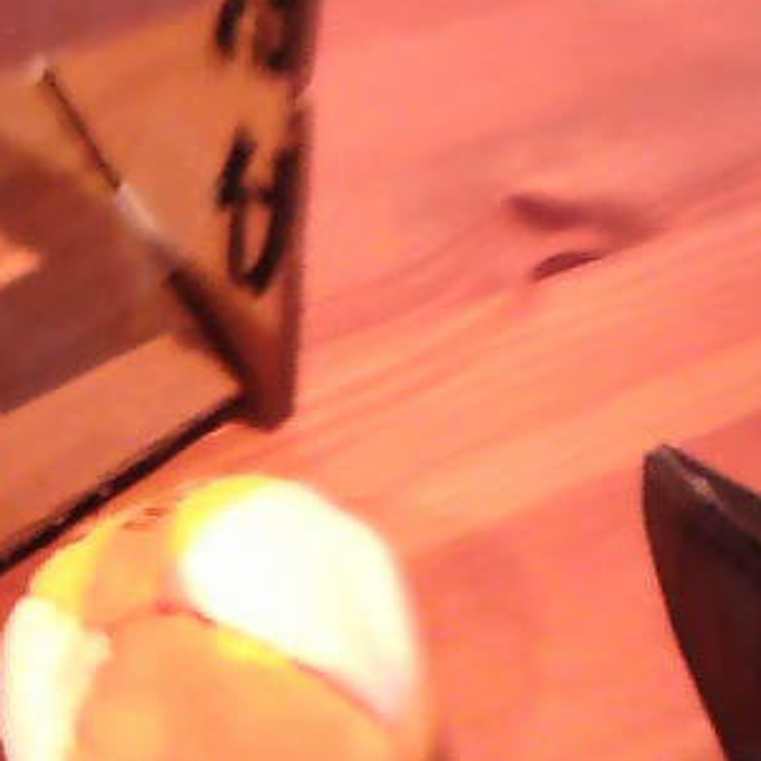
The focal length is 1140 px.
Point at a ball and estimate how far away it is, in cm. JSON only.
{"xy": [216, 671], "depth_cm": 14.0}
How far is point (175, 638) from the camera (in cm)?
14.2
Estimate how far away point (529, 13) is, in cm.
32.8
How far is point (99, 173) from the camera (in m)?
0.222
